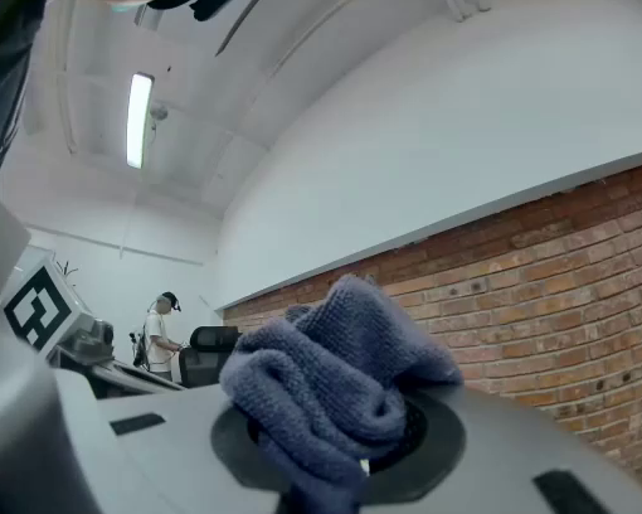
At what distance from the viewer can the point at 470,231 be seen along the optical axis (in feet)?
1.960

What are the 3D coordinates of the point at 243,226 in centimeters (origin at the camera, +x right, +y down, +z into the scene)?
(-90.9, -36.5, 218.2)

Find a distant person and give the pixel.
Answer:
(159, 333)

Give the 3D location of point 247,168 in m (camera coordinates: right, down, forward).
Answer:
(-1.040, -1.240, 2.504)

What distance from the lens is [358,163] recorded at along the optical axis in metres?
0.947

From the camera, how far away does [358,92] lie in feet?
3.722

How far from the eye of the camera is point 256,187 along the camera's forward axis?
2184mm

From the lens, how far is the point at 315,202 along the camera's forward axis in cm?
115.6

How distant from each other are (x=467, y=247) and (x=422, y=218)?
211 millimetres

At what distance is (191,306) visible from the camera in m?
2.568

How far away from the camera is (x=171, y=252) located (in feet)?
8.693

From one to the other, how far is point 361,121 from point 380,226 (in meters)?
0.742

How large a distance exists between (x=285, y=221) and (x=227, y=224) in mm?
1986

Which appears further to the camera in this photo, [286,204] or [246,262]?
[246,262]

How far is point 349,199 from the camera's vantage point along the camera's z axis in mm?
936

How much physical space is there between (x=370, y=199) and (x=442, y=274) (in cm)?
44.5

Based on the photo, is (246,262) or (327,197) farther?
(246,262)

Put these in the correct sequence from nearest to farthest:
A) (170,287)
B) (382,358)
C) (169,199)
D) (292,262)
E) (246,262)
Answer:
(382,358) < (292,262) < (246,262) < (170,287) < (169,199)
